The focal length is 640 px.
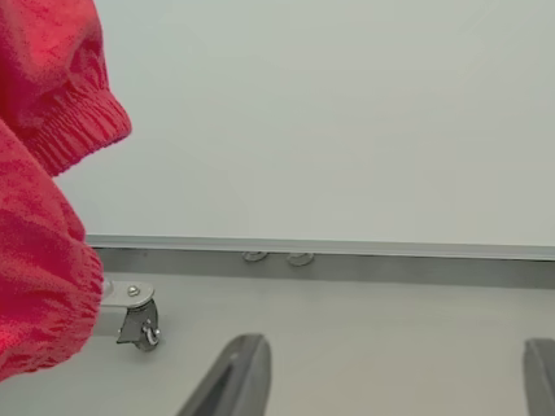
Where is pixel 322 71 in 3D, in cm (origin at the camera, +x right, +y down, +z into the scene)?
(5.1, -14.5, 71.8)

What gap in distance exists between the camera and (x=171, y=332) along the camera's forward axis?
86.2cm

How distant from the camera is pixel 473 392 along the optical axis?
2.162 feet

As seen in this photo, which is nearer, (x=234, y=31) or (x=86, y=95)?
(x=86, y=95)

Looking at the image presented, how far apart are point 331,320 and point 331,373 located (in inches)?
3.73

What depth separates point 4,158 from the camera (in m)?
0.199

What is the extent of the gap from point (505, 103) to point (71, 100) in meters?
0.530

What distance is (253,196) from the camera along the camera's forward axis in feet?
2.730

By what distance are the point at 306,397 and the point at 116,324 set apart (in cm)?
30.2

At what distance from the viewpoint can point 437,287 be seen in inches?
32.64

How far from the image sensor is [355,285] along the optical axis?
86.6 centimetres

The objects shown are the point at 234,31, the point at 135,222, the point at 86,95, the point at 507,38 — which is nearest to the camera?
the point at 86,95

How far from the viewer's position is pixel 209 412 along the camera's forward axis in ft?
0.301

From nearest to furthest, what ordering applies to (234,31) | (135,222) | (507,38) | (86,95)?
(86,95), (507,38), (234,31), (135,222)

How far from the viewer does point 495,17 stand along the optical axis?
2.062 ft

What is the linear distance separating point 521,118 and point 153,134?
43.9 centimetres

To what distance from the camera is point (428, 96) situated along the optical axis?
0.691 metres

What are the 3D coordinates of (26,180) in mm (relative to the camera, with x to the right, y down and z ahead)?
(-73, -7, 202)

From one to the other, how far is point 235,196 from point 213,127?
0.094 meters

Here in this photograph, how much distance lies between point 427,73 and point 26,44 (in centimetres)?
51.6

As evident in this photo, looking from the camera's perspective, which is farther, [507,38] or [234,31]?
[234,31]

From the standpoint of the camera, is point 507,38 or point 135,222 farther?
point 135,222

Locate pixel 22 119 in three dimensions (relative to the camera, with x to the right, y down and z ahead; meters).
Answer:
(-0.084, -0.028, 0.234)
